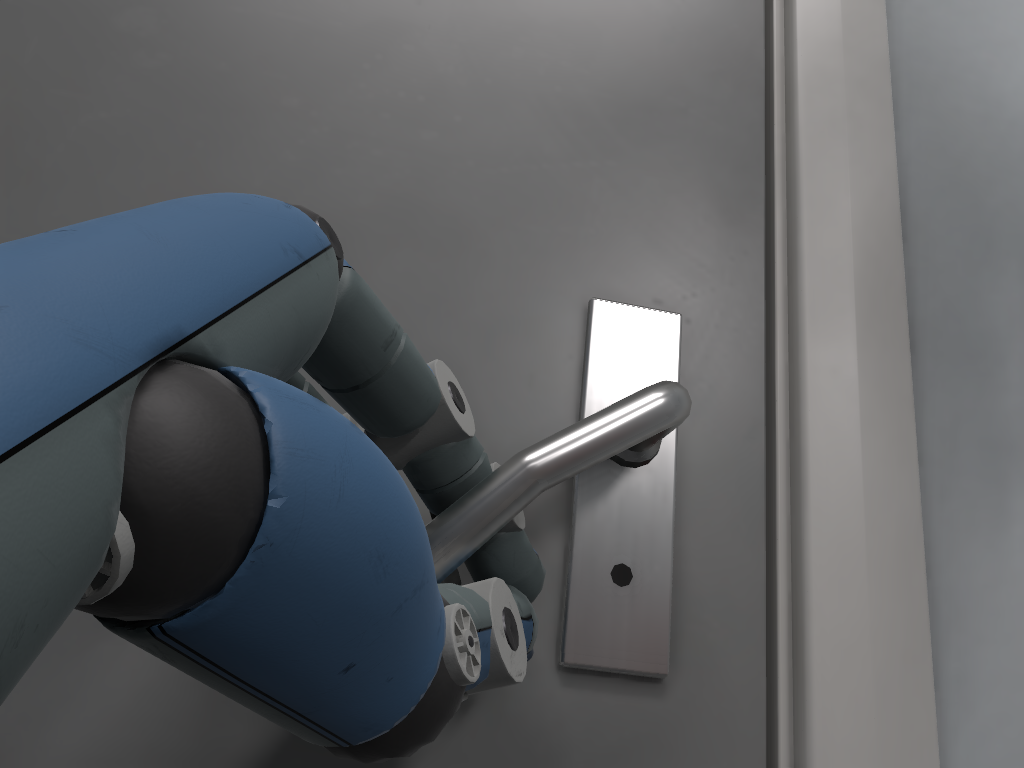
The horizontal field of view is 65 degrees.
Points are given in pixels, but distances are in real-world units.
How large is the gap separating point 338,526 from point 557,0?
1.149 feet

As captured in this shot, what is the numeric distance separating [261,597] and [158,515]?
21mm

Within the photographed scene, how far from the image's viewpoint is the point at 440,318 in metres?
0.329

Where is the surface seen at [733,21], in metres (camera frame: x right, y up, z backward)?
(0.115, 0.188, -0.414)

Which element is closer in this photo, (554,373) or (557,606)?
(557,606)

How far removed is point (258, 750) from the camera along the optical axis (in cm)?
26.6

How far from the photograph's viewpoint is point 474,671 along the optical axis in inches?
6.72

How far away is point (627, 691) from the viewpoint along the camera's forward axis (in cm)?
29.4

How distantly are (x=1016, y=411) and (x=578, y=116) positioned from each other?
0.789 ft

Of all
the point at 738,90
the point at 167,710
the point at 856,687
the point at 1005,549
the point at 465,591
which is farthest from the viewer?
the point at 738,90

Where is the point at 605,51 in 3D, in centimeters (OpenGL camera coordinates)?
(4.6, 16.3, -39.2)

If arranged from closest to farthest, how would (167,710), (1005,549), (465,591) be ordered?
1. (465,591)
2. (167,710)
3. (1005,549)

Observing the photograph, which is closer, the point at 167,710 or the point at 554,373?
the point at 167,710

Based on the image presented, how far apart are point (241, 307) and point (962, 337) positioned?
0.342 meters

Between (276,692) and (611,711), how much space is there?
18.8 cm

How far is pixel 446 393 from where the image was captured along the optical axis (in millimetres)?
243

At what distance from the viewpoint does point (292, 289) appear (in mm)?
159

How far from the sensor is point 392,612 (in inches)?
5.42

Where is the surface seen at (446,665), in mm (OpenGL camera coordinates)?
(-13, -57, -162)

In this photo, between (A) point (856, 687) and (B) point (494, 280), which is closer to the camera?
(A) point (856, 687)

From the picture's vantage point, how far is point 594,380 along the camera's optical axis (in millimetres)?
327

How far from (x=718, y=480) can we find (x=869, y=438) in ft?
0.213

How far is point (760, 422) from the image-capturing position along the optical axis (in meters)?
0.340
